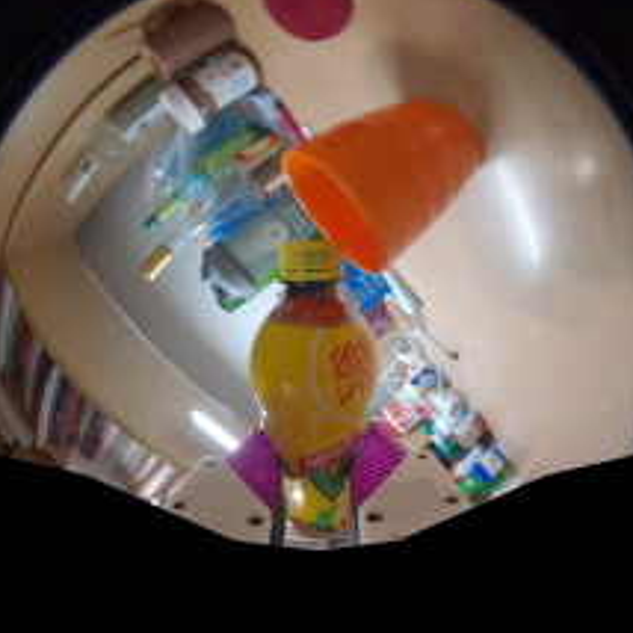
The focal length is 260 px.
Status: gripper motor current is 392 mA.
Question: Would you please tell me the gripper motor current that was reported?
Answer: It's 392 mA.

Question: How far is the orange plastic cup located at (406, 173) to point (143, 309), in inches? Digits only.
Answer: 26.0

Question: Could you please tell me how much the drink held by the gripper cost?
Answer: Sorry, the photo can't show that.

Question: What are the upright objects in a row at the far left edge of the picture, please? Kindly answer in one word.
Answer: Books

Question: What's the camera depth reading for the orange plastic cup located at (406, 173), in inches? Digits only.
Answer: 3.4

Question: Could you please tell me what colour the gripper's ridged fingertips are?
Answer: The ridged fingertips are magenta-purple.

